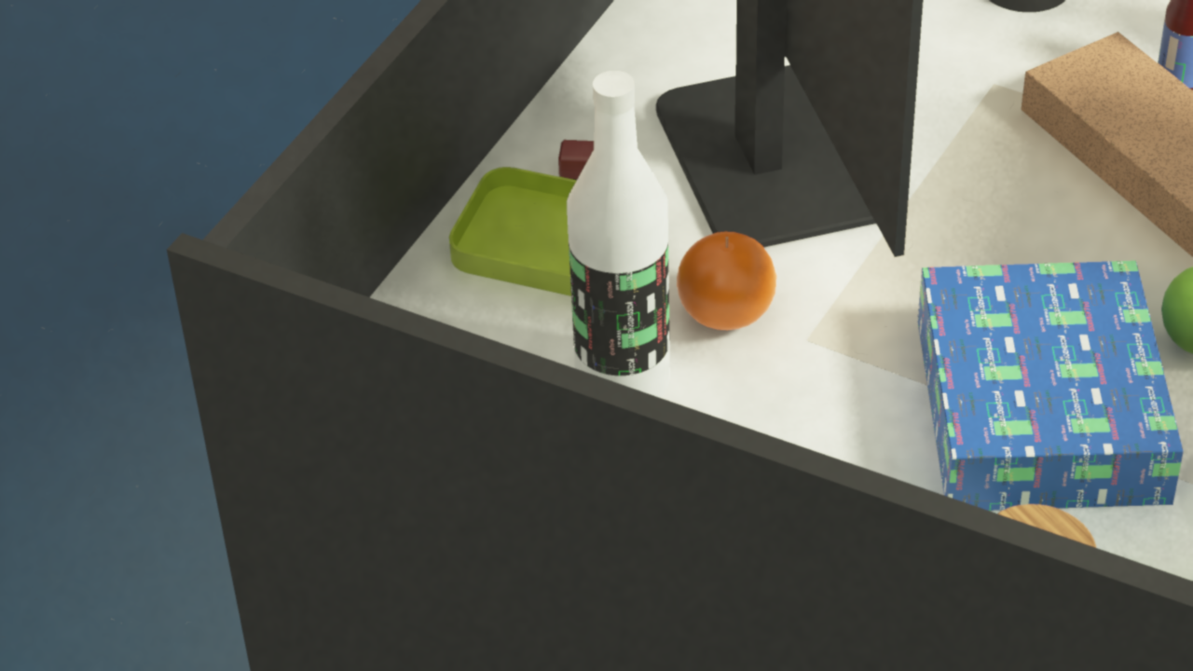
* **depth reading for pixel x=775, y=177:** 2.20 m
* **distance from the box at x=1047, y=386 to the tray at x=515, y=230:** 0.49 m
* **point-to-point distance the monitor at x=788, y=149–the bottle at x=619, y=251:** 0.37 m
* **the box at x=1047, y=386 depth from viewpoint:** 1.94 m
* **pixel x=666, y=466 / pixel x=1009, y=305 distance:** 0.41 m
